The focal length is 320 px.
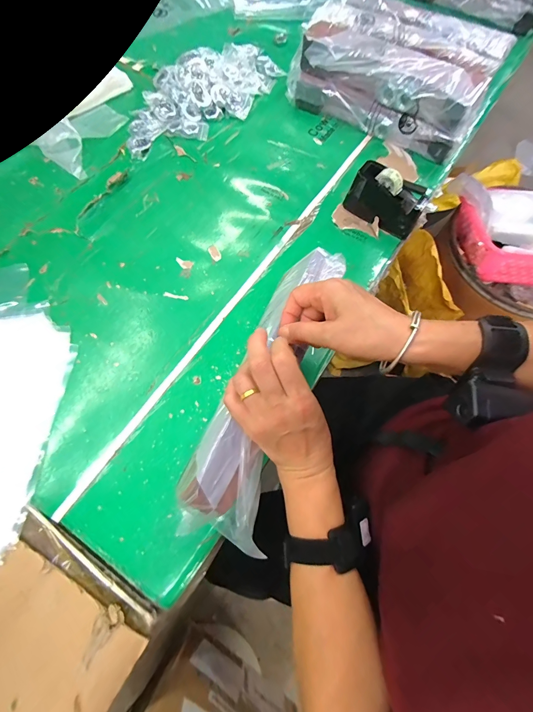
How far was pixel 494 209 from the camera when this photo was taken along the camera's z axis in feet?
2.229

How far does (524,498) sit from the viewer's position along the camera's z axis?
0.595 feet

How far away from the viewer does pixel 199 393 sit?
40.4cm

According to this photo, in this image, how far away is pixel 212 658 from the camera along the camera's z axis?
17.50 inches

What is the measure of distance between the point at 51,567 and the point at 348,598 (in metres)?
0.291

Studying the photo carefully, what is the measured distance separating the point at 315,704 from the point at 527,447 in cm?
24.7

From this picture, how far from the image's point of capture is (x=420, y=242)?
28.55 inches

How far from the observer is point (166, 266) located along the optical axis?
0.467m

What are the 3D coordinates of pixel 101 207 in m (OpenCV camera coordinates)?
(-0.253, -0.228, 0.495)

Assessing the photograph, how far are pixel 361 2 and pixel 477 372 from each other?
2.261ft

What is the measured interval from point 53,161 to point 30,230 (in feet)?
0.464

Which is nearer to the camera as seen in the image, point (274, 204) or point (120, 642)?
point (120, 642)

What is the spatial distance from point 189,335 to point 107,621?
12.22 inches

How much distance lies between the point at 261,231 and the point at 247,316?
0.148 m

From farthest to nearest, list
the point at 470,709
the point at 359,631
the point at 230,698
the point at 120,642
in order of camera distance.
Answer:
the point at 230,698 → the point at 120,642 → the point at 359,631 → the point at 470,709

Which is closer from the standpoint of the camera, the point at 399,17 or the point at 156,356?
the point at 156,356

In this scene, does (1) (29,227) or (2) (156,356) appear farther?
(1) (29,227)

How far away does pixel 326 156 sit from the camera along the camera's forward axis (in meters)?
0.553

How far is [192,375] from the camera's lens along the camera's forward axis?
16.30 inches

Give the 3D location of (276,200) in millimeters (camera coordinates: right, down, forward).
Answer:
(17, -250, 519)

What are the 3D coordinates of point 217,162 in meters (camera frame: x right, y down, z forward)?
(-0.082, -0.325, 0.541)

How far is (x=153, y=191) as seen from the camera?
1.692ft

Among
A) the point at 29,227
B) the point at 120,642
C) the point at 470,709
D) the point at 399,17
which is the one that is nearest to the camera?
the point at 470,709
